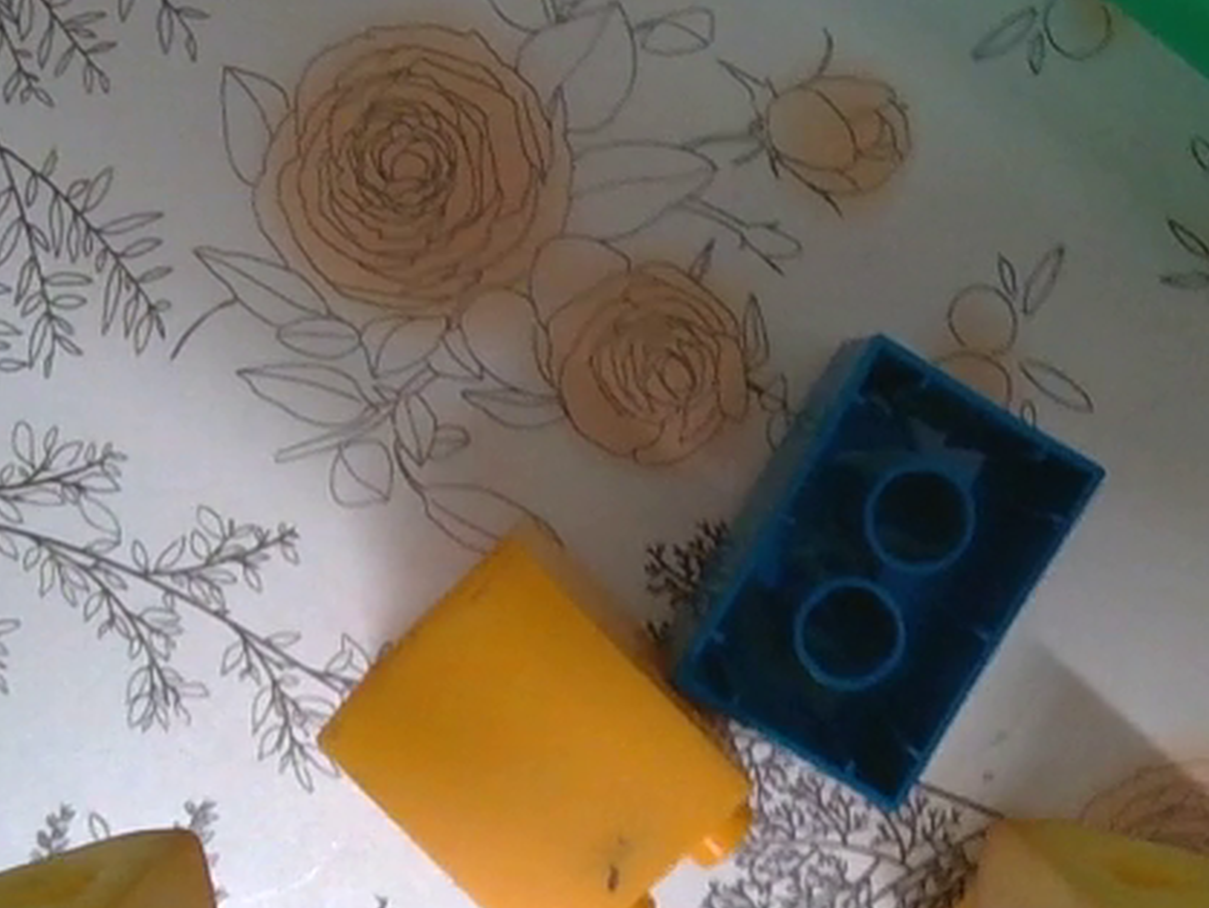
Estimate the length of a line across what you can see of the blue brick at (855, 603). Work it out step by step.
Physical size ≈ 4.7 cm
Endpoints: (774, 739), (980, 397)
Size in pixels = √((980 − 774)² + (739 − 397)²) = 399 px
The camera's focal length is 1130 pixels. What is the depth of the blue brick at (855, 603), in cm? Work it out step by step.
Depth = focal length × physical size / size in pixels = 1130 × 4.7 / 399 = 13.3 cm
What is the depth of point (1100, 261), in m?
0.152
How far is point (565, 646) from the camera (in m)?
0.124
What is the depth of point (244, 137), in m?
0.153
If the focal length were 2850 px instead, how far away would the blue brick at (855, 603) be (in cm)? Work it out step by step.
Depth = focal length × physical size / size in pixels = 2850 × 4.7 / 399 = 33.6 cm
